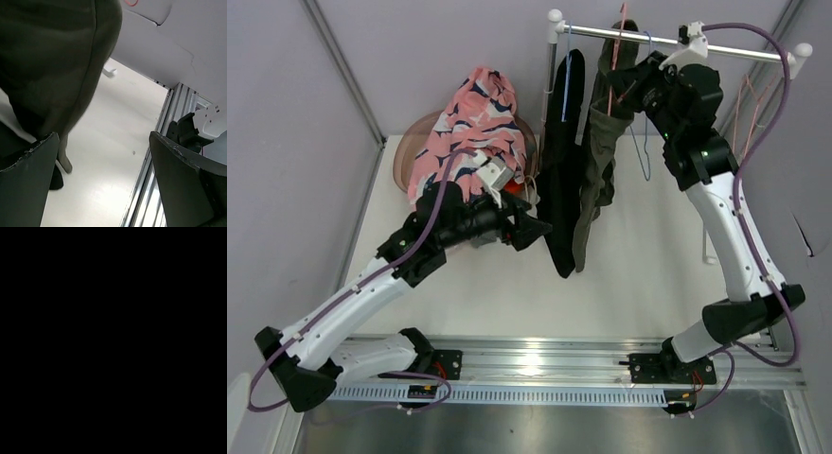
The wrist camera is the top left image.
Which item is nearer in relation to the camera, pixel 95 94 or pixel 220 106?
pixel 220 106

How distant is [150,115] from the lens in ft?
2.054

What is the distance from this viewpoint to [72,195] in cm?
42.0

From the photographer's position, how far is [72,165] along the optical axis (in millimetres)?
457

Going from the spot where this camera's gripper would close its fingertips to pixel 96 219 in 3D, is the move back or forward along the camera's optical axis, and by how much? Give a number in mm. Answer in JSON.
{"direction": "forward", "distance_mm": 260}

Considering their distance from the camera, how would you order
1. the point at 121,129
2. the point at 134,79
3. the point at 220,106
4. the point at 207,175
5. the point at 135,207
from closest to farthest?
the point at 207,175 → the point at 220,106 → the point at 135,207 → the point at 121,129 → the point at 134,79

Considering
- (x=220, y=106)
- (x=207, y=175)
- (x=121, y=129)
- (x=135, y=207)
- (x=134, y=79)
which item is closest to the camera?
(x=207, y=175)

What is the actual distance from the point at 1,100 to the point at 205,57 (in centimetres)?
66.6

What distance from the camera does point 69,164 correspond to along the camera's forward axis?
434mm

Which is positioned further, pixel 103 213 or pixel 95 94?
pixel 95 94

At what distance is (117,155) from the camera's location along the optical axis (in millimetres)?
510

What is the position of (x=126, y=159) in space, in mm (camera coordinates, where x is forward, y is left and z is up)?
(513, -35, -126)

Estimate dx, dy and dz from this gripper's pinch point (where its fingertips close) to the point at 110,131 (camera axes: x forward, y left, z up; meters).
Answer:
(0.397, 0.000, -0.033)

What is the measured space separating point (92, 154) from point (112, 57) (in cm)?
44.9

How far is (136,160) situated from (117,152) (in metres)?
0.060

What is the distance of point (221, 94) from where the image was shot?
0.725m

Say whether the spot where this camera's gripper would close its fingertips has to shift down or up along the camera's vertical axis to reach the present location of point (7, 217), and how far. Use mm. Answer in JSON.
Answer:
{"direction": "down", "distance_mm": 24}

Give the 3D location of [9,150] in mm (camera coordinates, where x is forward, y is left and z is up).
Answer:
(312, 181, -66)

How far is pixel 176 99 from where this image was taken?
2.316 feet

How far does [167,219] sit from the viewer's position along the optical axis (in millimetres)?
112

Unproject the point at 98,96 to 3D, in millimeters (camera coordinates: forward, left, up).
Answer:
(601, 49, 54)

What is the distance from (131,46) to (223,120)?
47.4cm

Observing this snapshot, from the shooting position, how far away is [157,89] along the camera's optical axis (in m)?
0.706

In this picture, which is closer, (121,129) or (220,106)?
(220,106)

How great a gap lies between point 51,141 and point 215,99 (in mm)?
767

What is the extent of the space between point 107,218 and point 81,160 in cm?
14.7

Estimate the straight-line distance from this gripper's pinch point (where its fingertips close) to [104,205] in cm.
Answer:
34.4
